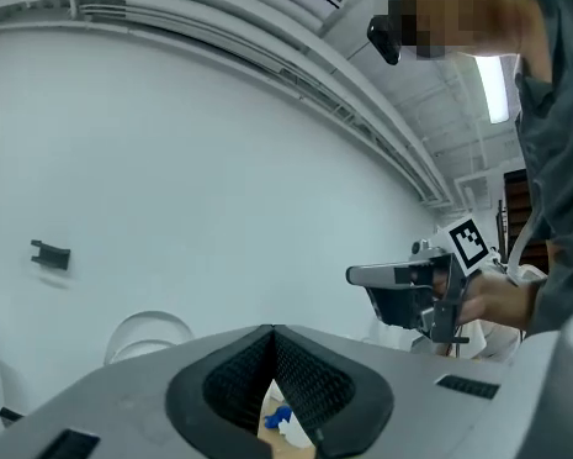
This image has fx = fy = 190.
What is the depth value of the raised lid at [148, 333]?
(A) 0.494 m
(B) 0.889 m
A
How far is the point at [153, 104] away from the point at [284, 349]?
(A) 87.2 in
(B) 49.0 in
B
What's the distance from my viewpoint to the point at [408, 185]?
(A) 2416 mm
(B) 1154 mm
A
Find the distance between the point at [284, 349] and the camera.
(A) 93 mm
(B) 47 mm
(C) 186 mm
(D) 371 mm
A
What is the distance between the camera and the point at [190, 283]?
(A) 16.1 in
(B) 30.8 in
B
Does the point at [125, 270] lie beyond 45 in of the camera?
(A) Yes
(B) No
B
